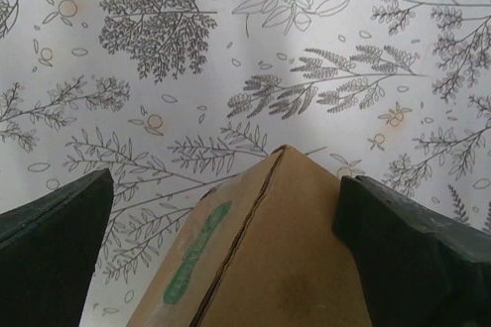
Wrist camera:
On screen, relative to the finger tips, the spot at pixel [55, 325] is lower.
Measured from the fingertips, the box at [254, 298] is 4.5 cm away.
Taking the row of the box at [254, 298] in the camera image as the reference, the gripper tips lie above it.
